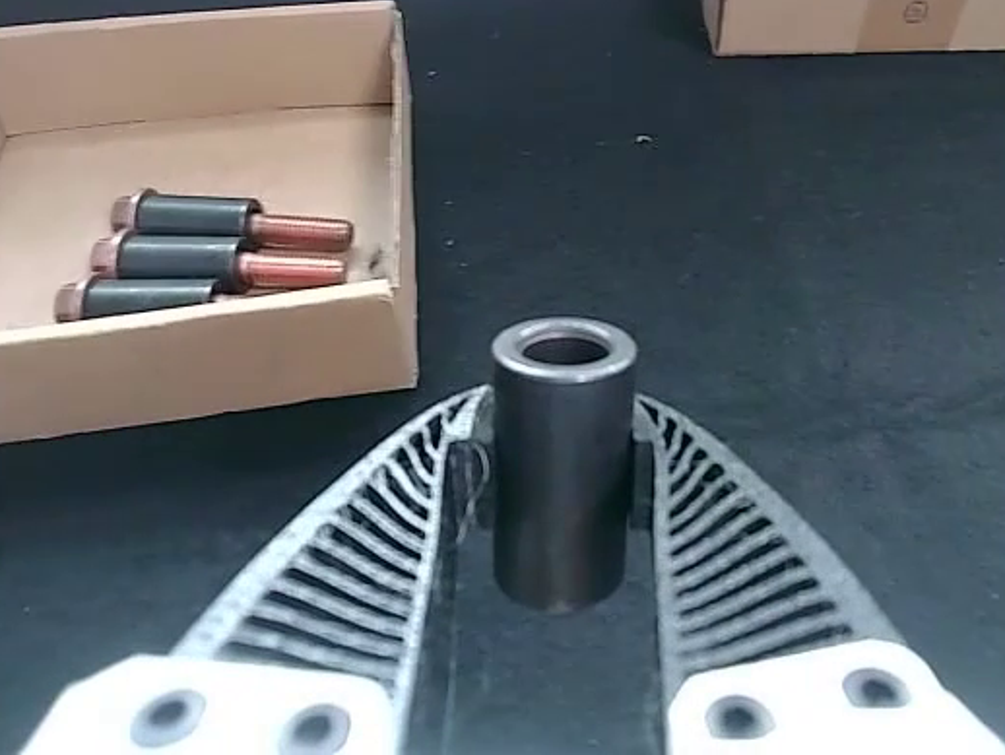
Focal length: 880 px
Which is closer: the cardboard box at 208,348, the dark sleeve at 563,464?

The dark sleeve.

how long is the thing, the dark sleeve at 563,464

4.1 cm.

Tell me the width of the dark sleeve at 563,464 in the real world.

1.9 cm.

How far off is the cardboard box at 208,348 from the dark sleeve at 563,464?

15.4 cm.

